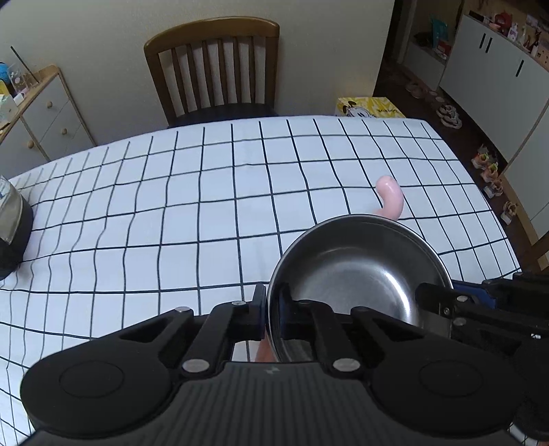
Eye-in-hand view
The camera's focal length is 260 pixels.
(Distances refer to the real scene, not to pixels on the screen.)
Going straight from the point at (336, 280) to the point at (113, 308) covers 20.0 cm.
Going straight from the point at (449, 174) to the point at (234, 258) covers 31.2 cm.
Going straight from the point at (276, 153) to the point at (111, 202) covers 20.8 cm.
